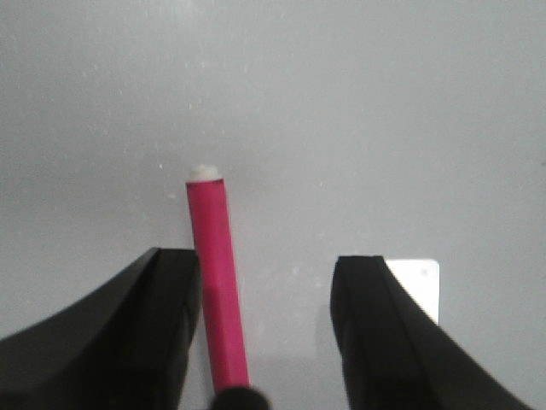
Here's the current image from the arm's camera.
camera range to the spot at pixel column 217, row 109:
7.2 inches
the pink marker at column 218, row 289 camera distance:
6.8 inches
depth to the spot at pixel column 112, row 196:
7.1 inches
